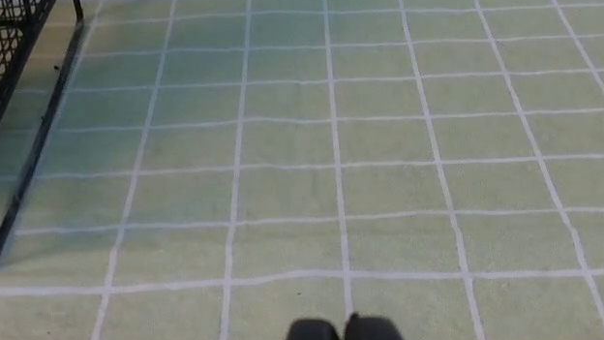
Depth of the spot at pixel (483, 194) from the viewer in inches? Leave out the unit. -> 15.5
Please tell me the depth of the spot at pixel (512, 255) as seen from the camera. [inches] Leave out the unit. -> 14.2
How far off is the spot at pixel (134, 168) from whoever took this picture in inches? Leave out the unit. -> 16.7
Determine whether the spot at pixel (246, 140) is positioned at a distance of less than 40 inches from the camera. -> Yes.
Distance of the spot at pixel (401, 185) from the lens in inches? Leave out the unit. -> 15.9
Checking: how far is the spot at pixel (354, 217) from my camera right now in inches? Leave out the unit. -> 15.2
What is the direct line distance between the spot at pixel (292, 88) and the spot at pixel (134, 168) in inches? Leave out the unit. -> 4.0
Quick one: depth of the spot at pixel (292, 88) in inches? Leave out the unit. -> 18.8
